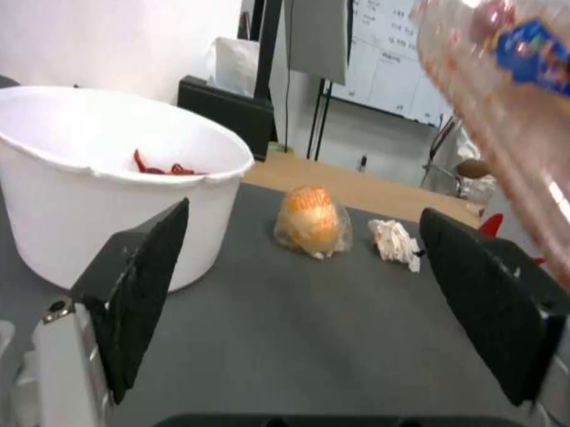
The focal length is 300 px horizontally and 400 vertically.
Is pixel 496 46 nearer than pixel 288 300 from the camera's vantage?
Yes

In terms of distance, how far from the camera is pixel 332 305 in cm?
32.5

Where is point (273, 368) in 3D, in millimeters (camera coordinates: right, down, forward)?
(-9, 92, 238)

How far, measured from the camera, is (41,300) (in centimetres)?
22.5

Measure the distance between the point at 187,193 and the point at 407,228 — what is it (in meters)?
0.470

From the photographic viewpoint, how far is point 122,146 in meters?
0.380

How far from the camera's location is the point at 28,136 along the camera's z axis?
27.5 centimetres

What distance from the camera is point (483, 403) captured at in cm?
26.7

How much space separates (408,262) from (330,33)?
154.2 centimetres

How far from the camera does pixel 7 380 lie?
6.9 centimetres

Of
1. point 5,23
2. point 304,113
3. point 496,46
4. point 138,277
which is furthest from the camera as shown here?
point 304,113

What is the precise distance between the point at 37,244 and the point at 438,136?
259.5 centimetres

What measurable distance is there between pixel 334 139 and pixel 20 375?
3180 millimetres

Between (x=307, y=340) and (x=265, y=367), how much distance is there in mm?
51

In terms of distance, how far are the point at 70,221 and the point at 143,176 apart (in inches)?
2.41

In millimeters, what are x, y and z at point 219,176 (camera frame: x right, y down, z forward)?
(-53, -22, 241)

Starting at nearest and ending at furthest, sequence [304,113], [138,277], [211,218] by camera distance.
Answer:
1. [138,277]
2. [211,218]
3. [304,113]

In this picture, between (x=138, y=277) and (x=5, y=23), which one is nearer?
(x=138, y=277)

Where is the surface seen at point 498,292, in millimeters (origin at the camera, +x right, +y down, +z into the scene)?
(62, 17, 87)

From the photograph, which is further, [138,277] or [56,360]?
[138,277]

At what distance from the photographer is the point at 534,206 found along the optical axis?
16.3cm

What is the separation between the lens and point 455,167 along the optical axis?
210.9cm

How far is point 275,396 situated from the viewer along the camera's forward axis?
0.218 meters
